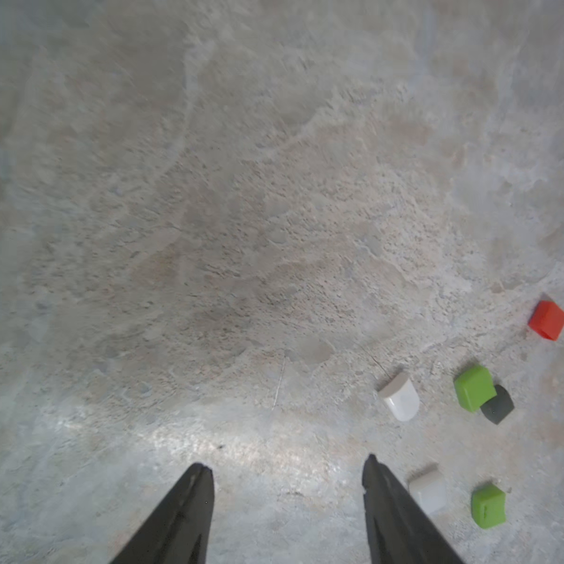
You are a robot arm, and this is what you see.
**Question:** Suppose you drive the end effector forward by 1.6 inches. Would you still come up short of the black cap at pixel <497, 403>? Write 1 for yes and 0 for no.
**Answer:** 1

**Question:** Distance from the jaw tips to the white cap at pixel <429, 493> along the approach axis? No need to be exact.
**Answer:** 2 inches

**Question:** What's the approach-axis offset to the green cap at pixel <488, 506> from the fingertips? No need to be exact.
**Answer:** 2 inches

**Question:** From the tips of the fingers, how far is it to the red cap at pixel <549, 319>? No need to be exact.
**Answer:** 7 inches

**Question:** to reach the black cap at pixel <497, 403> do the jaws go right? Write 1 for yes and 0 for no.
**Answer:** 1

**Question:** Is the green cap at pixel <488, 506> left or right of the gripper, and by how much? No need to be exact.
**Answer:** 4 inches to the right

